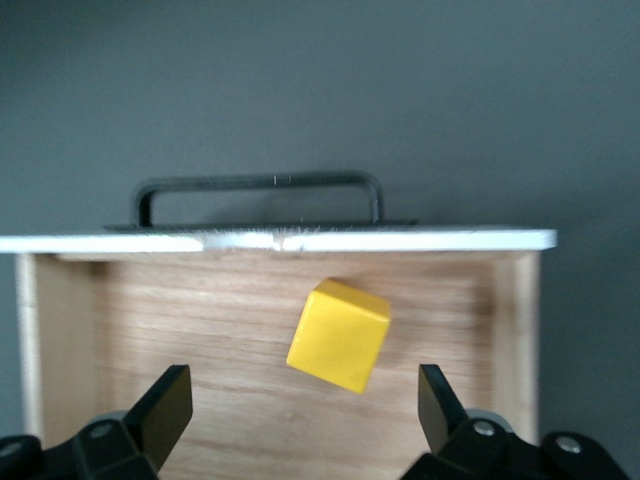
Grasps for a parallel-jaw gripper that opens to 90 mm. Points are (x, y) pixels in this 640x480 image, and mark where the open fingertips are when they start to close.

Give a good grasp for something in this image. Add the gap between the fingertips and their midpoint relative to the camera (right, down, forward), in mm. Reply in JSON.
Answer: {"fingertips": [[289, 307], [393, 345]], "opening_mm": 71, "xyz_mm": [12, 54, 248]}

